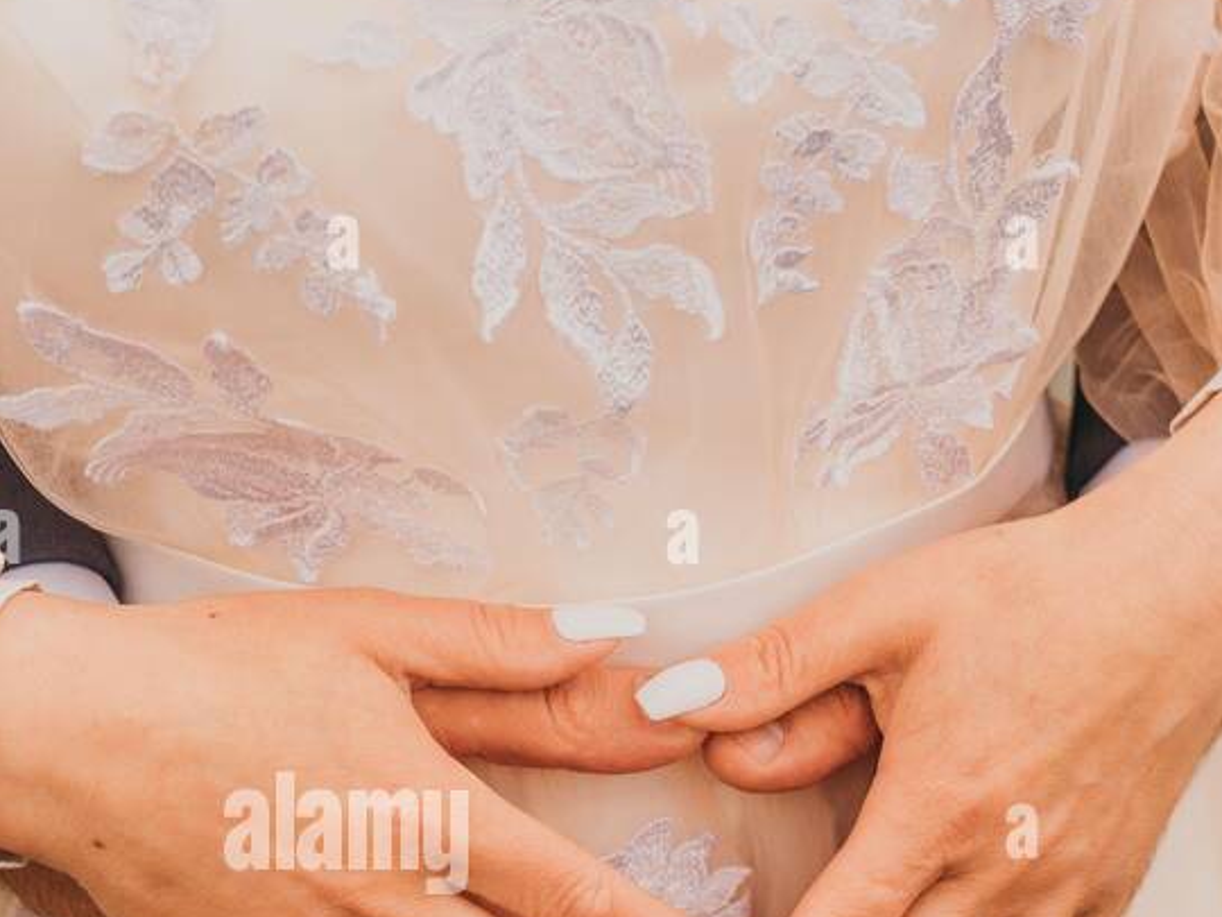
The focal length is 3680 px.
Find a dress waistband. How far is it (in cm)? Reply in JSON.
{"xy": [711, 598], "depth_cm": 84.7}
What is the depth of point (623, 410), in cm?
81.1
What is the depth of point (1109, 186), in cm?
84.4
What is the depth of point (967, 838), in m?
0.82
